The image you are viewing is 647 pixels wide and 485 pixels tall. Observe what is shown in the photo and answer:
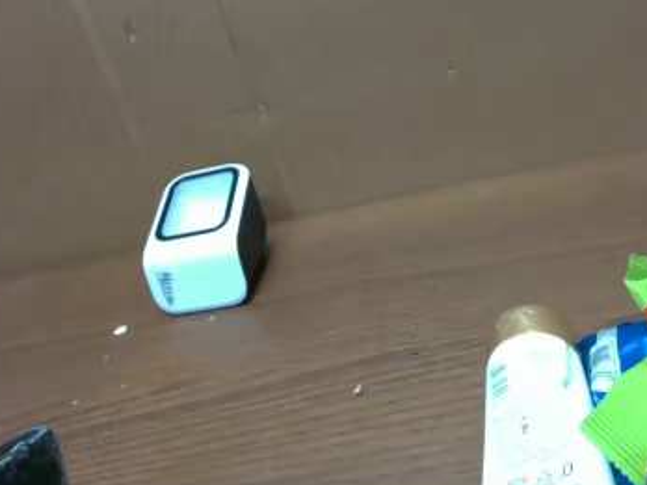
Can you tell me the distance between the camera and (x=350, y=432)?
356mm

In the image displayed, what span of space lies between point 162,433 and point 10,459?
0.343m

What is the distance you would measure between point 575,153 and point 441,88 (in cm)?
14.7

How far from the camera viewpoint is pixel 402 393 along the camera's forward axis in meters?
0.372

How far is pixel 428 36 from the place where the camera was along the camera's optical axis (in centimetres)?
54.9

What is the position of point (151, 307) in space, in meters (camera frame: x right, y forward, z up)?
(-0.159, 0.570, -0.060)

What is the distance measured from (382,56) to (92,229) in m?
0.391

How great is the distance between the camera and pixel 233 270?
512 mm

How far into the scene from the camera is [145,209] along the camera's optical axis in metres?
0.690

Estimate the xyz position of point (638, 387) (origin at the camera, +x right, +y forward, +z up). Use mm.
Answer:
(111, 206, -51)

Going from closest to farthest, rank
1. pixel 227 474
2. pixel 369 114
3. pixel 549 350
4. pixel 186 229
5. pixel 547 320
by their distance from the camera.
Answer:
pixel 549 350 < pixel 547 320 < pixel 227 474 < pixel 186 229 < pixel 369 114

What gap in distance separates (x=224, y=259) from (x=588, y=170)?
346mm

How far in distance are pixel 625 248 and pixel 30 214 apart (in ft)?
2.079

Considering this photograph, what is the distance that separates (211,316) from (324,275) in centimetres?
10.3

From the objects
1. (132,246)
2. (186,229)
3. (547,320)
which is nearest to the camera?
(547,320)

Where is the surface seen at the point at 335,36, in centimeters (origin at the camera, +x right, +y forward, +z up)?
(1.2, 56.3, 19.3)

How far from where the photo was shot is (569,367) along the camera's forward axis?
0.289m

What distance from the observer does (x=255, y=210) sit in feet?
1.879

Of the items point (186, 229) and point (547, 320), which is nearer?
point (547, 320)

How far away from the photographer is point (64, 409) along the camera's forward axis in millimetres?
466

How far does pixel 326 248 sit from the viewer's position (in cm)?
57.5

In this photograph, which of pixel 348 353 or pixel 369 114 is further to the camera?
pixel 369 114
